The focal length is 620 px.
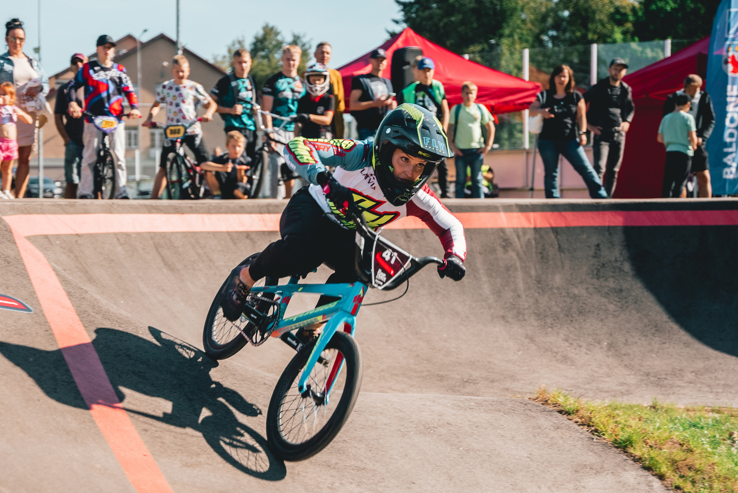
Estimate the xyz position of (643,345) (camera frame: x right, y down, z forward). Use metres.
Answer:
(2.87, 1.04, 6.51)

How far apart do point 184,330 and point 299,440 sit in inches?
94.5

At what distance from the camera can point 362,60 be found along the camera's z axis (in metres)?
13.1

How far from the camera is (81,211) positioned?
6.33m

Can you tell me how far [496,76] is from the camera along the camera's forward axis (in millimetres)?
14117

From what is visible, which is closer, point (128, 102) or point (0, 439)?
point (0, 439)

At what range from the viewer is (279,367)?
5656 millimetres

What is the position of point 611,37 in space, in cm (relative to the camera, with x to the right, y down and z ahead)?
(2266, -1958, 5803)

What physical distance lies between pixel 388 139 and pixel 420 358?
3006mm

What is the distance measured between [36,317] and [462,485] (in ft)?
10.2

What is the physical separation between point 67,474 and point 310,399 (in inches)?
51.3

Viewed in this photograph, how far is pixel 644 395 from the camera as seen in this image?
5.59 metres

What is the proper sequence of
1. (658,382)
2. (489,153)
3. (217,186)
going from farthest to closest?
(489,153) > (217,186) > (658,382)

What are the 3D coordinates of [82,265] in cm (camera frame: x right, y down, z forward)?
(-264, 18, 572)

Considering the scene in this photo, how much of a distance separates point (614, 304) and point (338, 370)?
454 cm

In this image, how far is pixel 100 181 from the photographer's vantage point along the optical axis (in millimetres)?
8047

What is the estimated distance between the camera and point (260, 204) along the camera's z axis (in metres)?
7.52

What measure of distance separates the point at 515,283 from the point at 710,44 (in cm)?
577

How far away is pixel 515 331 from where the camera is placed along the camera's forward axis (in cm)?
660

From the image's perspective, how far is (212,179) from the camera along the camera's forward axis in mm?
8766

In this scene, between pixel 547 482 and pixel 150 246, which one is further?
pixel 150 246

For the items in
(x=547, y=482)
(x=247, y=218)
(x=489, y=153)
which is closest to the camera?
(x=547, y=482)

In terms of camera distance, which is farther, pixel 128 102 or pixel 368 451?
pixel 128 102
